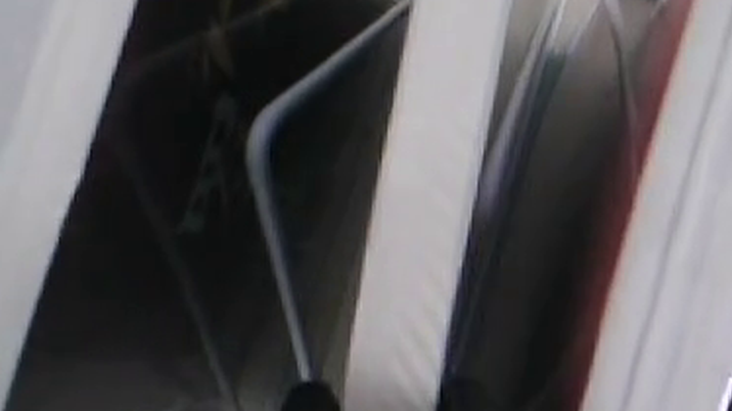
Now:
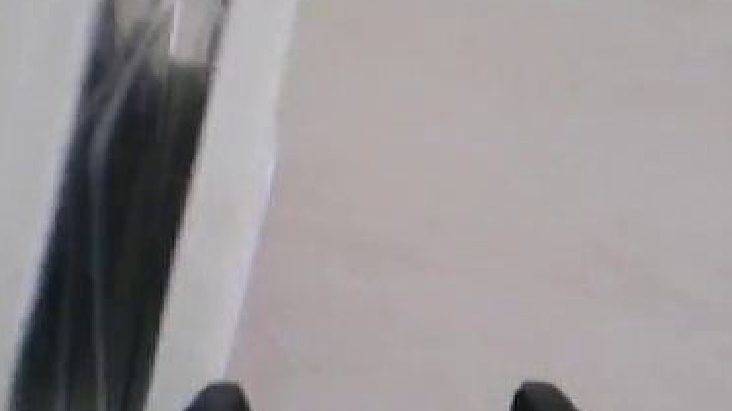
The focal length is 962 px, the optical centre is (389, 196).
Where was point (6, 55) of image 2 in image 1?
out of view
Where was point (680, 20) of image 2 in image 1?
out of view
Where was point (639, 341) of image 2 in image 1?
out of view
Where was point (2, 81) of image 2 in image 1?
out of view
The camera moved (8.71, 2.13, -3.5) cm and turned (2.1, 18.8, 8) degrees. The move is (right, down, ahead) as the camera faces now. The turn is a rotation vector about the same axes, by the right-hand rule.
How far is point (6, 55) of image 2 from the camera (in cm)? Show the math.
In image 1: out of view, so can't triangulate
Depth by eye ≈ 16.4 cm
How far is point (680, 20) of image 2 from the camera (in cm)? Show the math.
In image 1: out of view, so can't triangulate
Depth by eye ≈ 43.0 cm
